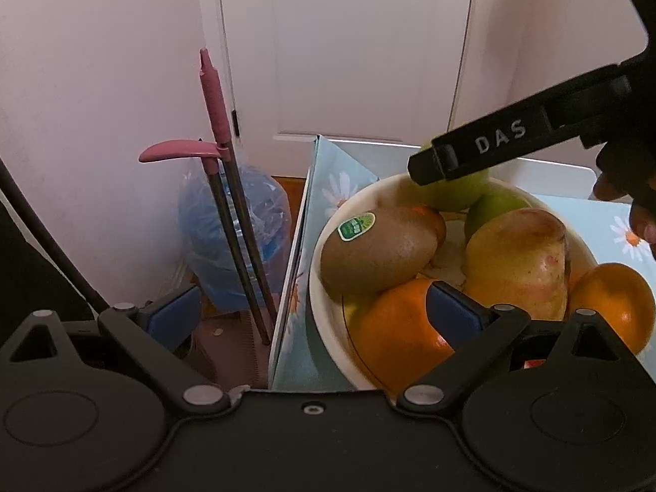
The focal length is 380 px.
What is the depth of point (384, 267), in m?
0.182
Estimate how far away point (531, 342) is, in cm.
8.0
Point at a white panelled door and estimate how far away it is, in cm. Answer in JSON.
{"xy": [344, 5], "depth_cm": 99.3}
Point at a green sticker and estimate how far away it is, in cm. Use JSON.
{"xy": [356, 227], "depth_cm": 19.7}
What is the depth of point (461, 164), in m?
0.145
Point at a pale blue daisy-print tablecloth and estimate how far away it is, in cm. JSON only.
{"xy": [599, 227], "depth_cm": 27.5}
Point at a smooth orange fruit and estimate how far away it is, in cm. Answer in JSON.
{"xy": [399, 337], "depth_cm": 16.6}
